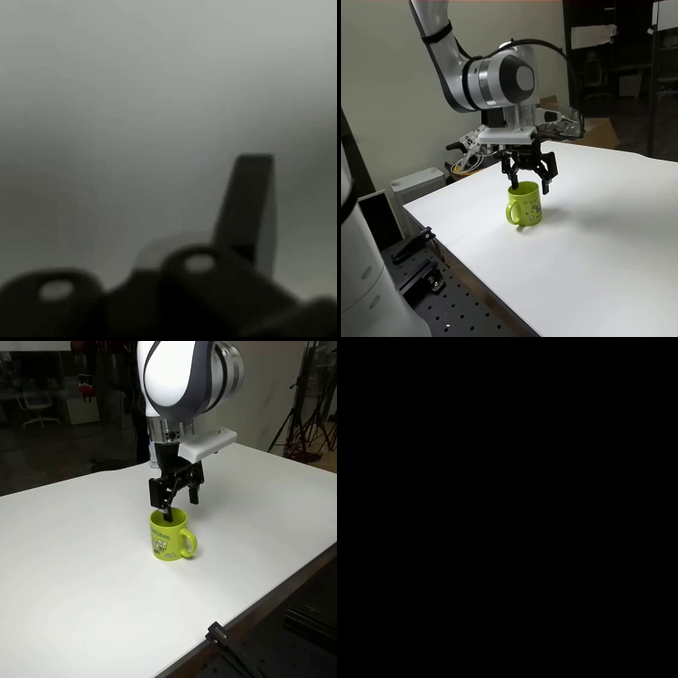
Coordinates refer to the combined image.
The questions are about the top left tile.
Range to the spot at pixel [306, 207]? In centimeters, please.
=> That's 26.4 centimeters.
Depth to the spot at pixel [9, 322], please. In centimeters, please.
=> Its depth is about 11.0 centimeters.
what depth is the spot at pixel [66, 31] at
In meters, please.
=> That's 0.262 meters.
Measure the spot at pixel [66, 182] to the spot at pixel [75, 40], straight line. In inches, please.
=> Best guess: 1.9 inches.
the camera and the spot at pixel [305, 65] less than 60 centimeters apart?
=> yes
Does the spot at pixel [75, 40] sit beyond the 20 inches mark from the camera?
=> no
